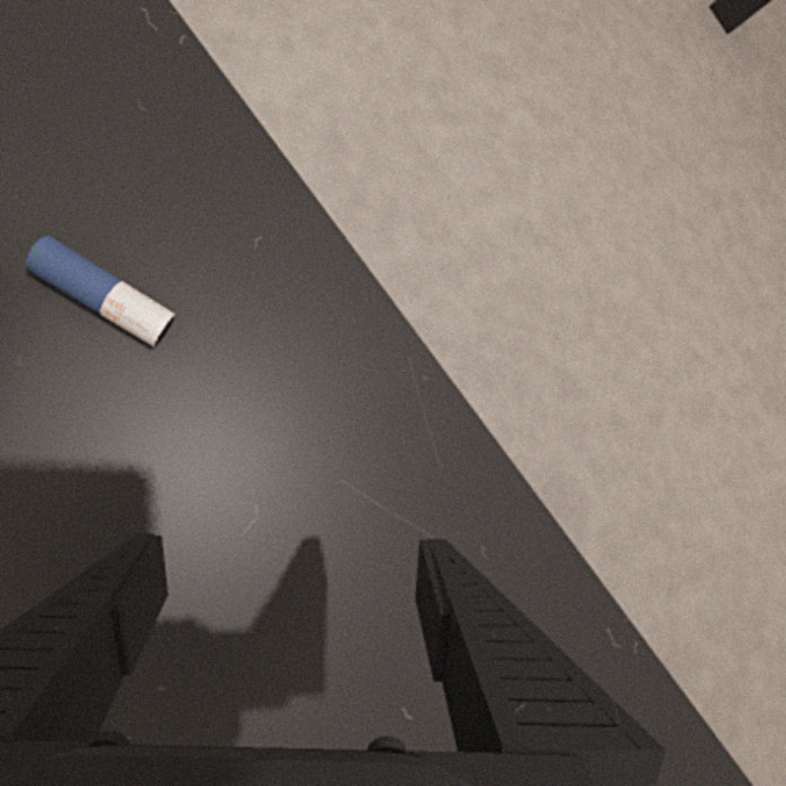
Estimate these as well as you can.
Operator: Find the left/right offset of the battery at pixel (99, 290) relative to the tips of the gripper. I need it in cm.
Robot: I'd say 7.1 cm to the left.
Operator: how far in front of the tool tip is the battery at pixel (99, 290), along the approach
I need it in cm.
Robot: About 6.9 cm.
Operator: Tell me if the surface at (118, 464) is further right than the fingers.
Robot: Nope.
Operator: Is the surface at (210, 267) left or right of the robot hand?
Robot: It's left for the surface at (210, 267).
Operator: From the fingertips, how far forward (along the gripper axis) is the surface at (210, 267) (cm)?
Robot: About 10.3 cm, forward only.
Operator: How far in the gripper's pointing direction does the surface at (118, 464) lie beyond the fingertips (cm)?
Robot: Still 5.5 cm.
